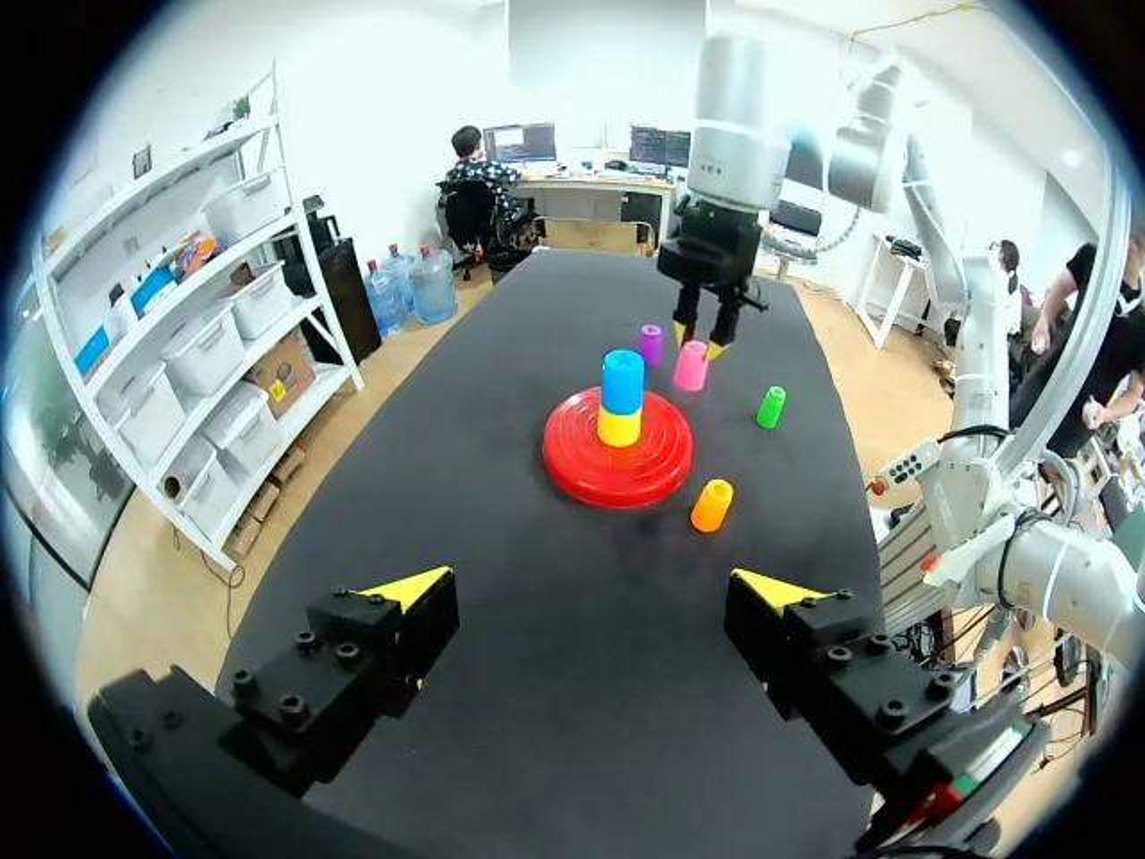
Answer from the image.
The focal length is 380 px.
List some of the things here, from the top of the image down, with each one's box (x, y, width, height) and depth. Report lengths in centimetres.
computer monitor: [485, 123, 71, 40], 235.2 cm
computer monitor: [630, 125, 37, 40], 217.4 cm
computer monitor: [666, 131, 25, 37], 208.1 cm
blue water bottle: [383, 243, 32, 68], 184.6 cm
blue water bottle: [365, 259, 43, 77], 182.9 cm
cardboard box: [247, 329, 68, 90], 124.1 cm
white metal shelf: [209, 363, 142, 186], 145.2 cm
red plate: [542, 387, 150, 121], 38.9 cm
yellow cup: [598, 408, 44, 39], 39.7 cm
orange cup: [691, 480, 43, 53], 34.3 cm

